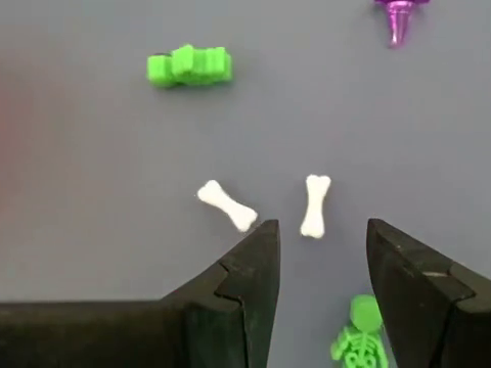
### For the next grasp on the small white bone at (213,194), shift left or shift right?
left

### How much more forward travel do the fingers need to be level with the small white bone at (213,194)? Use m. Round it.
0.03 meters

